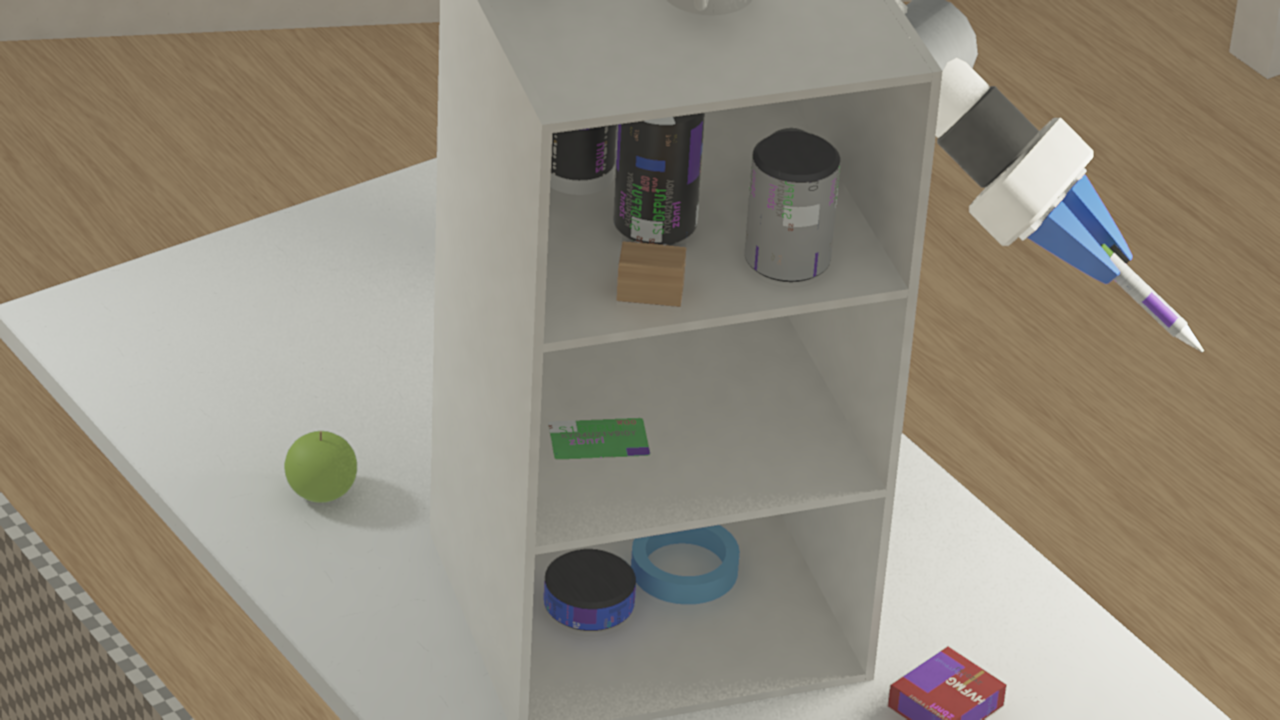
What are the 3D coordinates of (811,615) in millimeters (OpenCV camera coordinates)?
(160, 238, 3601)

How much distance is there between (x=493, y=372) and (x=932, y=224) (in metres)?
2.50

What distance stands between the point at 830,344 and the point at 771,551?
10.51 inches

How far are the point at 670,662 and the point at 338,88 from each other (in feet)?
8.47

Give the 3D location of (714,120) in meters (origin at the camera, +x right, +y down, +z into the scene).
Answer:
(0.067, -0.215, 3.468)

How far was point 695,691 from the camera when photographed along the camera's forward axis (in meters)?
3.51

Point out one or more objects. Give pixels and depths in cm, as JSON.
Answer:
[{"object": "marker", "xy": [1151, 301], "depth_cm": 357.0}, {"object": "card", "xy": [598, 438], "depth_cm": 344.4}]

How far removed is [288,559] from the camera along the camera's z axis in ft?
11.95

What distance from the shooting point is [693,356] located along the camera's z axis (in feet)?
11.64

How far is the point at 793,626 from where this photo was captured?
3588 millimetres

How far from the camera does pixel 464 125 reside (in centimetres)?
330.6

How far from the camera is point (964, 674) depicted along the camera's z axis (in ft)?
11.54

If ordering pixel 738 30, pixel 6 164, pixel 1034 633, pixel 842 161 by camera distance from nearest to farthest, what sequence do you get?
pixel 738 30 → pixel 842 161 → pixel 1034 633 → pixel 6 164

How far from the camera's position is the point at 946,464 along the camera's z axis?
17.397 ft

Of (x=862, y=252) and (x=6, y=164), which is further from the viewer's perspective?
(x=6, y=164)

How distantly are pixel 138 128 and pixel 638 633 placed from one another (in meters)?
2.49

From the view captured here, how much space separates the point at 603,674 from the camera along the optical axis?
138.65 inches

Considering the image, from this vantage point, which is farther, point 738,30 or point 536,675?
point 536,675
